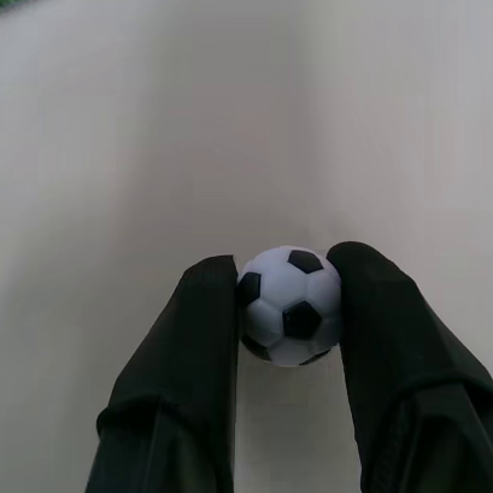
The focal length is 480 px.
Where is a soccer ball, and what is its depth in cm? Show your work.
Location: (291, 304)
Endpoints: (288, 246), (291, 365)
Apparent span = √((291 − 288)² + (365 − 246)²) = 119 px
Real span ≈ 2.2 cm
Distance = focal length × real span ÷ apparent span = 480 × 2.2 ÷ 119 = 8.9 cm
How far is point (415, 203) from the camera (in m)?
0.12
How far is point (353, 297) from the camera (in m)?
0.08
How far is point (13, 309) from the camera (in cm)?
11.0
